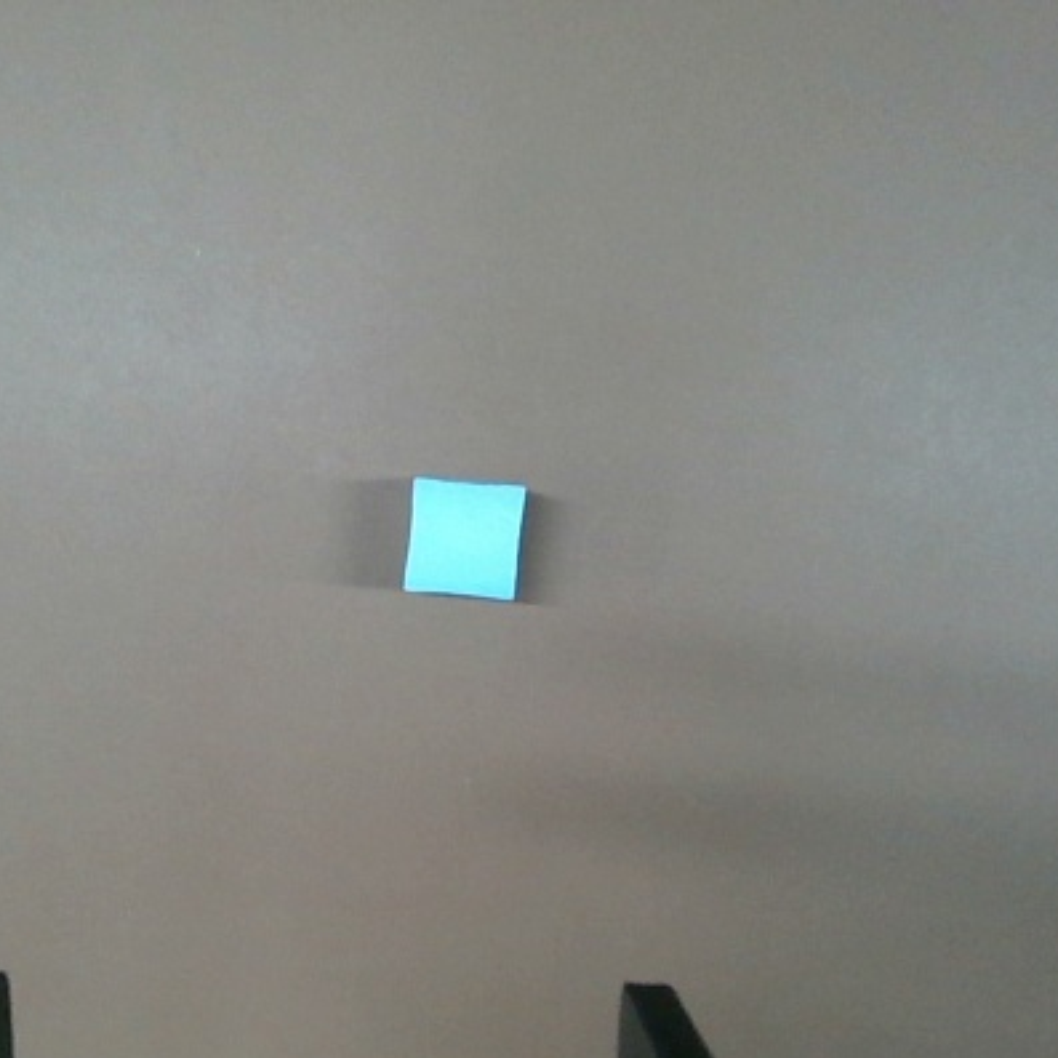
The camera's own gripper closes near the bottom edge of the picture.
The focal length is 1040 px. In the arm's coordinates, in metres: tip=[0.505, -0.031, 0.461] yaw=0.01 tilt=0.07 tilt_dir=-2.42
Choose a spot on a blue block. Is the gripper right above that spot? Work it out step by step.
Blue block: pixel (465, 526)
Going straight down, the gripper lands at: (404, 653)
Error right in the picture ≈ 0.036 m
Error up in the picture ≈ 0.076 m
Picture right, in the arm's axes = (cos(yaw), sin(yaw)) = (cos(0.01), sin(0.01)) = (1.000, 0.010)
Picture up, in the arm's axes = (-sin(yaw), cos(yaw)) = (-0.010, 1.000)
Move = error right · picture right + error up · picture up = 0.036 · (1.000, 0.010) + 0.076 · (-0.010, 1.000) = (0.035, 0.076) m
New position = tip + move = (0.505, -0.031) + (0.035, 0.076) = (0.540, 0.045) m
Length of the move = √(0.035² + 0.076²) = 0.084 m
Lined up (within 0.02 m)? 0.084 ≥ 0.02, so no
